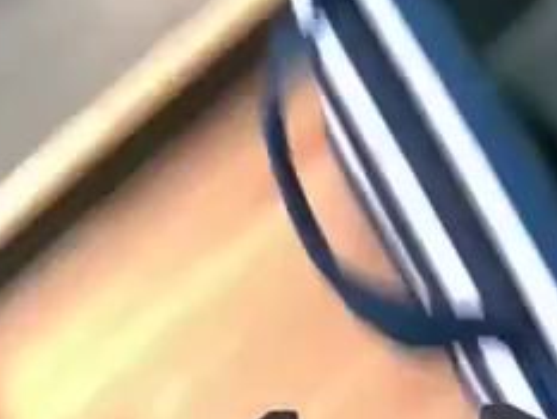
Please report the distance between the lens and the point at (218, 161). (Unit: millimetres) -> Looks like 415 millimetres.
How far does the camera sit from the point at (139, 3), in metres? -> Roughly 1.287 metres from the viewpoint.
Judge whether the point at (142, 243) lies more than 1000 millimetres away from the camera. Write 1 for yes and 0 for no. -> 0
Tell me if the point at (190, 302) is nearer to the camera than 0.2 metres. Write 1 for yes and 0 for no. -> 0
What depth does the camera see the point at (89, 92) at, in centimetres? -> The point at (89, 92) sits about 125.2 centimetres away.
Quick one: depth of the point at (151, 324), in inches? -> Roughly 15.6 inches.
